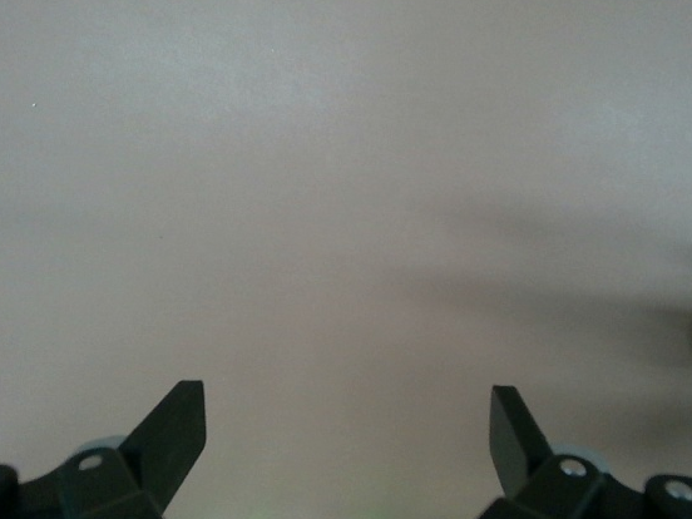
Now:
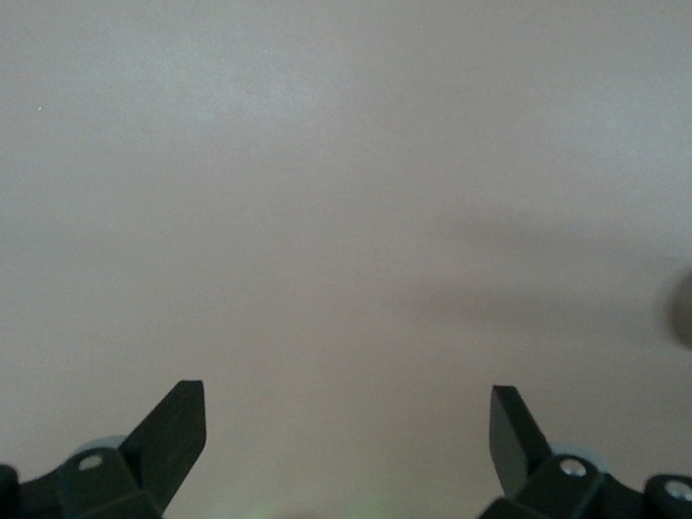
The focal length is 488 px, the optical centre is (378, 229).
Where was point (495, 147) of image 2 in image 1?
[511, 155]
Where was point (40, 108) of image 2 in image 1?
[35, 104]
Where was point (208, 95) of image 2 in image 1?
[211, 95]
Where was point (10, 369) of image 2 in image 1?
[4, 372]
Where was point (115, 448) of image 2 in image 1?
on the gripper
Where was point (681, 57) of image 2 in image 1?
out of view
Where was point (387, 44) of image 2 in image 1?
[401, 44]
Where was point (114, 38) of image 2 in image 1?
[113, 32]
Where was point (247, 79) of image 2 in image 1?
[252, 78]
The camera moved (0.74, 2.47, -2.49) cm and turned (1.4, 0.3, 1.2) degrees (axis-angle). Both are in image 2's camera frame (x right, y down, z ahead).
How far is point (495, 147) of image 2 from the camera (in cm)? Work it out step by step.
Match in image 1: (511, 155)
Lens distortion: small
With the camera's turn undone = (511, 155) rotated by (-1.4, -0.3, -1.2) degrees = (506, 165)
Shift in y = 165 - 147 = 18 px
Pixels from centre = 165 - 229 = -64 px
Depth = (focal length * move down - pixels from centre * move ahead) / shift = (488 * 2.47 - (-64) * (-2.49)) / 18 = (1205.36 - 159.36) / 18 = 1046 / 18 = 58.1 cm
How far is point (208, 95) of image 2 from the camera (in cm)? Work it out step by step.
Match in image 1: (211, 95)
Lens distortion: small
With the camera's turn undone = (211, 95) rotated by (-1.4, -0.3, -1.2) degrees = (207, 111)
Shift in y = 111 - 95 = 16 px
Pixels from centre = 111 - 229 = -118 px
Depth = (focal length * move down - pixels from centre * move ahead) / shift = (488 * 2.47 - (-118) * (-2.49)) / 16 = (1205.36 - 293.82) / 16 = 911.54 / 16 = 57.0 cm
